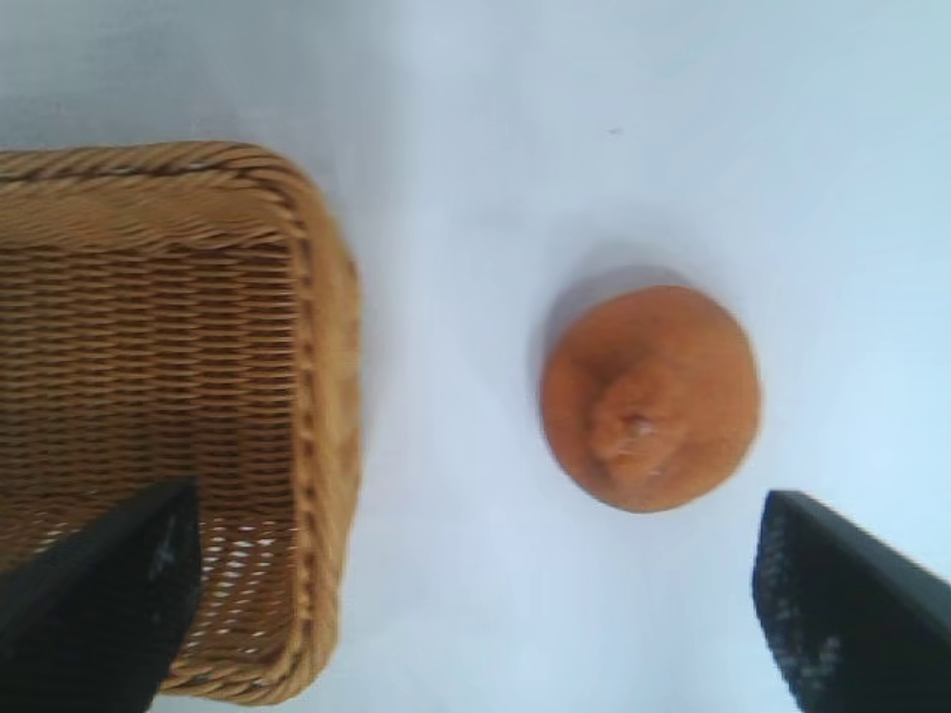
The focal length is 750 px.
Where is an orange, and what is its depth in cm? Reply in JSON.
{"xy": [650, 397], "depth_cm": 29.2}
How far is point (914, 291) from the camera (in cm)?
29.6
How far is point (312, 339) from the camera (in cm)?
24.1
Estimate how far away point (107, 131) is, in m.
0.340
